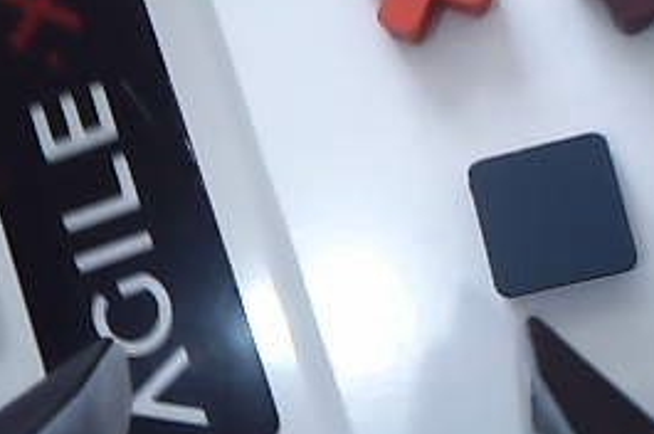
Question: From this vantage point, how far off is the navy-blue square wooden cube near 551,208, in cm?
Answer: From the lens, the navy-blue square wooden cube near 551,208 is about 22.3 cm away.

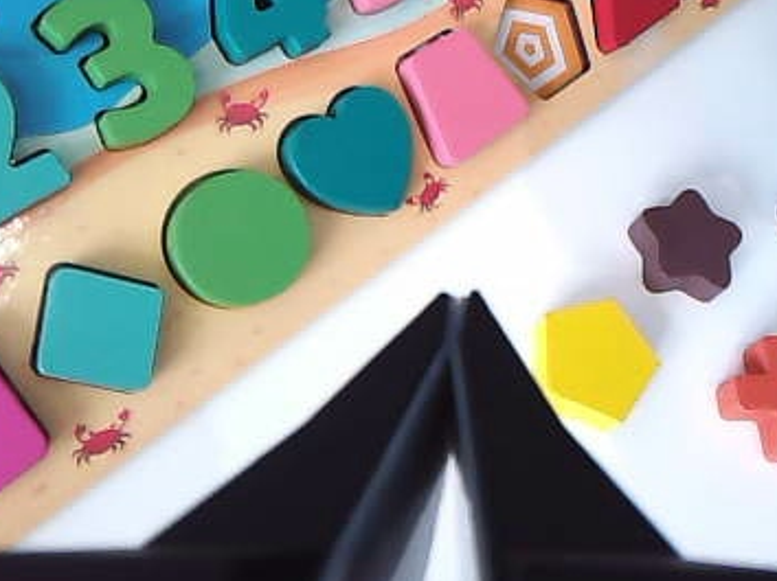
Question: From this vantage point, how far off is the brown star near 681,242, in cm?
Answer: From the lens, the brown star near 681,242 is about 30.4 cm away.

